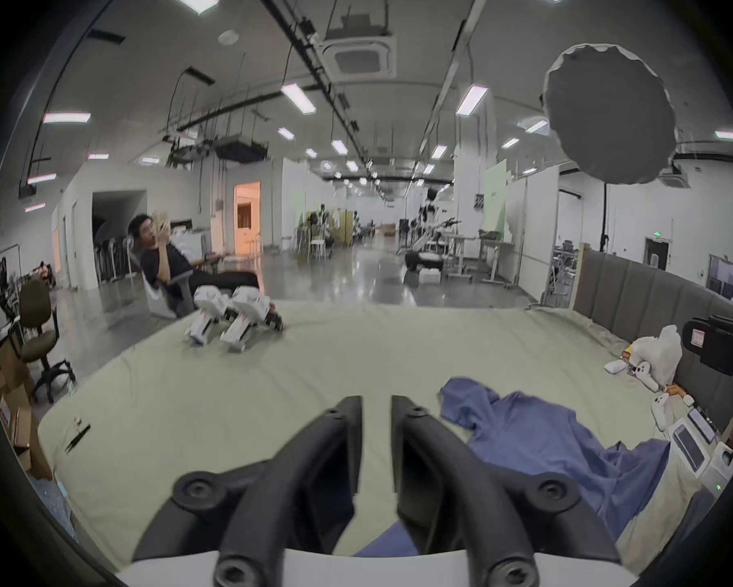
### What's the camera depth reading for the point at (182, 342)?
Its depth is about 0.65 metres.

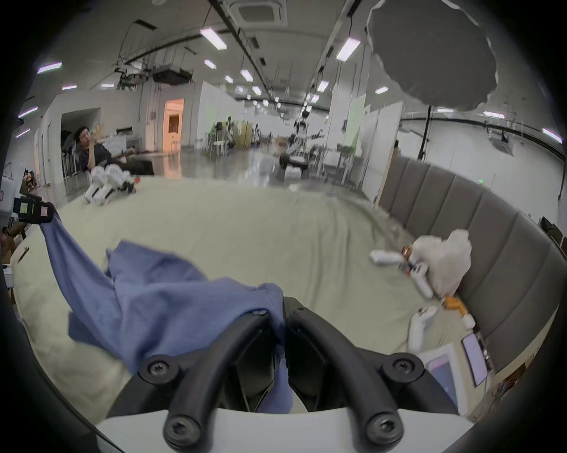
### What's the camera depth reading for the point at (400, 228)?
Its depth is about 0.69 metres.

